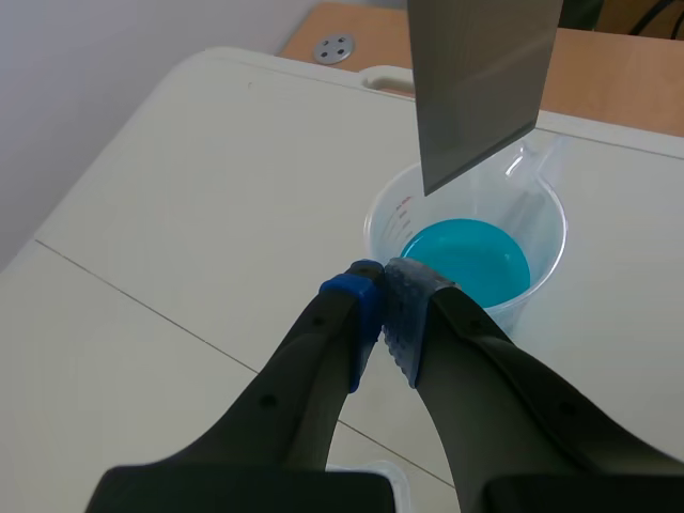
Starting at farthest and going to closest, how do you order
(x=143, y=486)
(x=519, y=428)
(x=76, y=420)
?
(x=76, y=420) → (x=519, y=428) → (x=143, y=486)

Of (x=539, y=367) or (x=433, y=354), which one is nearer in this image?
(x=539, y=367)

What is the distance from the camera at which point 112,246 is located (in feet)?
1.237

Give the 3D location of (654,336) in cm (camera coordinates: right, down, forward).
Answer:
(17.8, 4.1, 24.0)

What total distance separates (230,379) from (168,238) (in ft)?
0.477

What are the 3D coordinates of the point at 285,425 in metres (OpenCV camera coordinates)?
(-0.009, 0.025, 0.065)

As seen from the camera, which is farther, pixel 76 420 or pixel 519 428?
pixel 76 420

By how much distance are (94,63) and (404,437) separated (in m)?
0.586

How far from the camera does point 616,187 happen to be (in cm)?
28.4

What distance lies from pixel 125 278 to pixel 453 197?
0.278 meters

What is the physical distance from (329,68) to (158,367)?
0.313m

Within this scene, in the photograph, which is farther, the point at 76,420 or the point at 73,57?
the point at 73,57

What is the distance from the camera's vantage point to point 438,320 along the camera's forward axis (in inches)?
3.88

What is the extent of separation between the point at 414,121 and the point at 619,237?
0.180 metres

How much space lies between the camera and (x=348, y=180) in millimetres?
344

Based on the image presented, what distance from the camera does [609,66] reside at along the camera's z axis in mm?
602

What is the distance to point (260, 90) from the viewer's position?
16.61 inches

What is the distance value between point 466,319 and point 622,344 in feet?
0.665

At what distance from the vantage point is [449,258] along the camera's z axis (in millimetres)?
276

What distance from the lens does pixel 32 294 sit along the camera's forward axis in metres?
0.375

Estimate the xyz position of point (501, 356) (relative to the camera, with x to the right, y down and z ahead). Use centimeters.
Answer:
(2.9, 1.7, 7.9)

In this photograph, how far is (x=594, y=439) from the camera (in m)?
0.060

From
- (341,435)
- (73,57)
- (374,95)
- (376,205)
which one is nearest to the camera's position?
(376,205)
